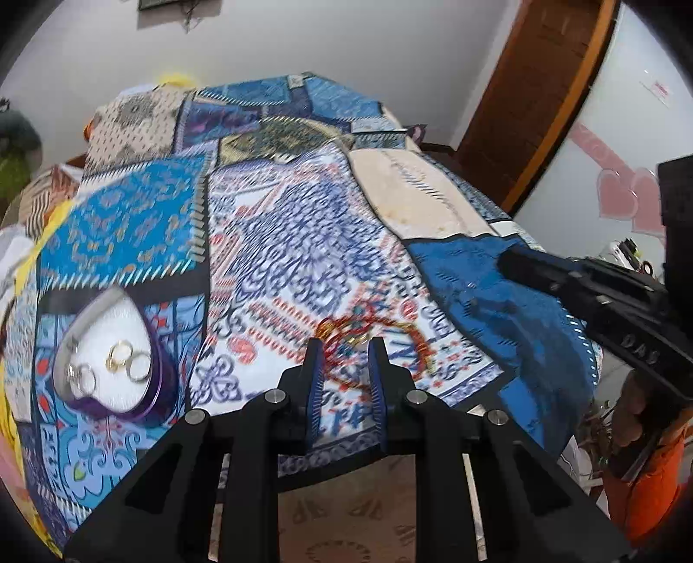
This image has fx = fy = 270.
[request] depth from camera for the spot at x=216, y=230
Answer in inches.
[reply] The spot at x=216, y=230 sits about 9.2 inches away.
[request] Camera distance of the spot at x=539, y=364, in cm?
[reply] 13.9 centimetres from the camera.
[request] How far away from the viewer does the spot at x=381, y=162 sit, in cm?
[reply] 35.1 centimetres from the camera.
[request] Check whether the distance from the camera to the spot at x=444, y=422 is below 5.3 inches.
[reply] Yes
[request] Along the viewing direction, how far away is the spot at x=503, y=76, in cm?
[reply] About 128.3 centimetres.
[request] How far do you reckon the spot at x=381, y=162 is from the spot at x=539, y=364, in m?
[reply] Around 0.319 metres, point to point.
